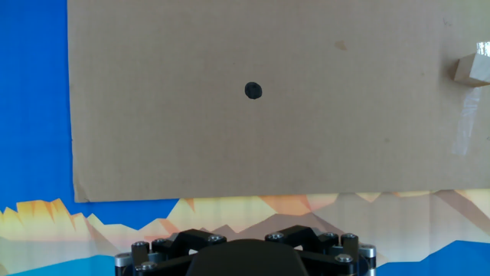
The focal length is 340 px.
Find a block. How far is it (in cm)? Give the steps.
Location: (472, 76)
Edge pixels: (472, 54), (472, 87)
Apparent size = 87 - 54 = 33 px
Real size: about 4.2 cm
Depth = focal length * real size / apparent size = 340 * 4.2 / 33 = 43.3 cm
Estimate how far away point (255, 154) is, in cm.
44.3
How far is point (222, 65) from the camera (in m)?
0.440
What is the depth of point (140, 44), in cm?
44.0
